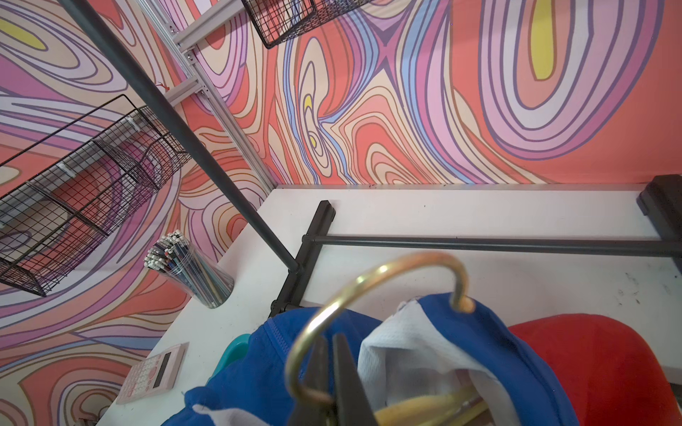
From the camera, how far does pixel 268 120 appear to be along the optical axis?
70.5cm

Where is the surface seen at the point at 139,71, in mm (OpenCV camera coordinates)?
(-220, -153, 276)

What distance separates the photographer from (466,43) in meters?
0.387

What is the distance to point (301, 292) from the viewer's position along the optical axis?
501mm

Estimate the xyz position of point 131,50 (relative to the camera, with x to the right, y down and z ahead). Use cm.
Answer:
(-47.1, -36.3, 56.9)

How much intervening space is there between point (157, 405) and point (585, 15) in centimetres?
91.6

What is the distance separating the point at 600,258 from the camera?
33.4 centimetres

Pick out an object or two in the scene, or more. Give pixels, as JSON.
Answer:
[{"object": "brass wire hanger hook", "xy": [372, 274]}]

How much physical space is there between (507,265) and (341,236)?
29.8 centimetres

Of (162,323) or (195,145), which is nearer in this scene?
(195,145)

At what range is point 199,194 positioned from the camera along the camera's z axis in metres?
0.713

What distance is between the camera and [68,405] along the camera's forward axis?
1.690 ft

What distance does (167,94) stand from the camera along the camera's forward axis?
2.009 ft

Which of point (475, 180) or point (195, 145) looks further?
point (475, 180)

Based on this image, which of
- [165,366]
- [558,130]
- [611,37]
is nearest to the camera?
[611,37]

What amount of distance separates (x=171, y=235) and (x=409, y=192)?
1.797 ft

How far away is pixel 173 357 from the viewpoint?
0.516 m

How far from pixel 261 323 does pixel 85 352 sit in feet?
1.347
